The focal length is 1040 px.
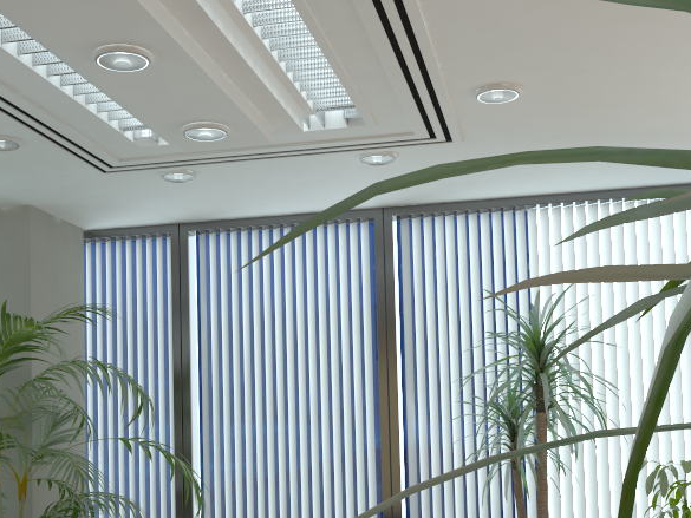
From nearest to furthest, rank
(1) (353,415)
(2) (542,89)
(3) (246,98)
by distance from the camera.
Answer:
(3) (246,98) < (2) (542,89) < (1) (353,415)

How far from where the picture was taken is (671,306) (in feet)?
23.0

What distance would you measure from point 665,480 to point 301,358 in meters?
2.78

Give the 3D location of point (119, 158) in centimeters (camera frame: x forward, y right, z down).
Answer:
(607, -129, -57)

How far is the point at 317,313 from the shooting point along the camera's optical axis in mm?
7546

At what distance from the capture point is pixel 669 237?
709 centimetres

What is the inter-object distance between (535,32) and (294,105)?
1.28m

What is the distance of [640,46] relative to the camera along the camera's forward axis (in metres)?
4.67

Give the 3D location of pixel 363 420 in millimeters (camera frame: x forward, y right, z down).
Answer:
(7339, 127, 1150)

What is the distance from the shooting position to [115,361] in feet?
25.6

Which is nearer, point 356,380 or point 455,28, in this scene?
point 455,28

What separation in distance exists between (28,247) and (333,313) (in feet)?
7.01

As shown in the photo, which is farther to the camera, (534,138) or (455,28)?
(534,138)

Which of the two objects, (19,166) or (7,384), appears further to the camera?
(7,384)

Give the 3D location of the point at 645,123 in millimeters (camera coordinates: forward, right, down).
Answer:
(5724, 1606, -718)

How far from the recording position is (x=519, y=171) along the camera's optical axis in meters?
6.61

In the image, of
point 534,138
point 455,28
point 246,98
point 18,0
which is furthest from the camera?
point 534,138

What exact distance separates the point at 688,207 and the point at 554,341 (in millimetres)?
5812

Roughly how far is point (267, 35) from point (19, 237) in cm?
325

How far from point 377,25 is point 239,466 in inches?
159

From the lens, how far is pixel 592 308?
23.4ft

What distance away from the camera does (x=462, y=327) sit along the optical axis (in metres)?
7.28

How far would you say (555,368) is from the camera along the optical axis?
23.4 ft
